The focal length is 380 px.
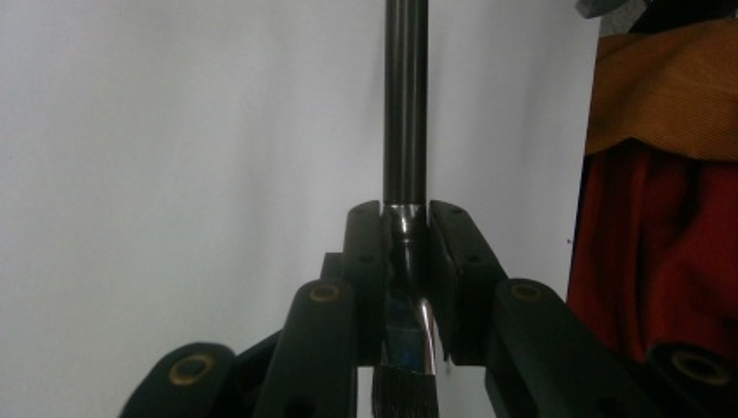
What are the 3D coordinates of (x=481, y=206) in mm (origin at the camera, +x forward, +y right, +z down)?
(190, 56, -2)

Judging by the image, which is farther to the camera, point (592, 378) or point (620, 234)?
point (620, 234)

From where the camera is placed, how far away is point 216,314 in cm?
16.8

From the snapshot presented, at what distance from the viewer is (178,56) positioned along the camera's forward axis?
187 mm

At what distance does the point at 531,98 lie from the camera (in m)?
0.204

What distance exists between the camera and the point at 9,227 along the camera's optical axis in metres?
0.165

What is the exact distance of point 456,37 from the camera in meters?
0.206

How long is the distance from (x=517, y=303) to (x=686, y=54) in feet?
0.904

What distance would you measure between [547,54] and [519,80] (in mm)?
25

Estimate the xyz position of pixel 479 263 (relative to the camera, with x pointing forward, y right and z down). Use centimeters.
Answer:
(7.4, 2.1, 1.1)

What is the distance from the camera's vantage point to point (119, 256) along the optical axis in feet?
0.549

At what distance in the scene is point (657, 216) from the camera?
23.9 centimetres

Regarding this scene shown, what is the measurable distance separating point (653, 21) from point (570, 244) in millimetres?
279

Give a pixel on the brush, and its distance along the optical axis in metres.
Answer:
(404, 114), 0.082 metres

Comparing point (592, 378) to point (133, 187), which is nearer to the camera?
point (592, 378)

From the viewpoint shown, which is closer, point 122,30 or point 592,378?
point 592,378

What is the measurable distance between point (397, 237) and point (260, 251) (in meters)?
0.106

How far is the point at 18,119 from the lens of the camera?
0.568 ft
